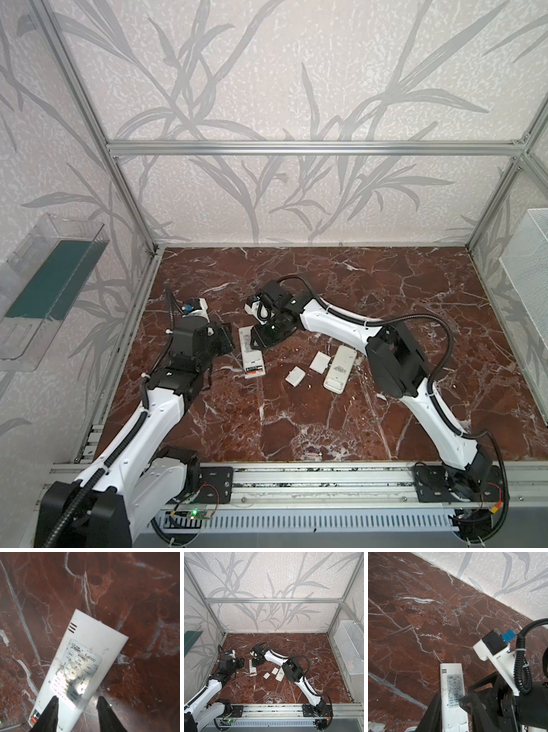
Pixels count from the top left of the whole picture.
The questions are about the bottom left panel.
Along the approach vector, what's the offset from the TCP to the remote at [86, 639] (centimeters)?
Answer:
Approx. 2.2 cm.
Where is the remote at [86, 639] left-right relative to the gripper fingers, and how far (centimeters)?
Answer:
Right by 1.0 cm.
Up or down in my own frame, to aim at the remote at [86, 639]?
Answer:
Up.
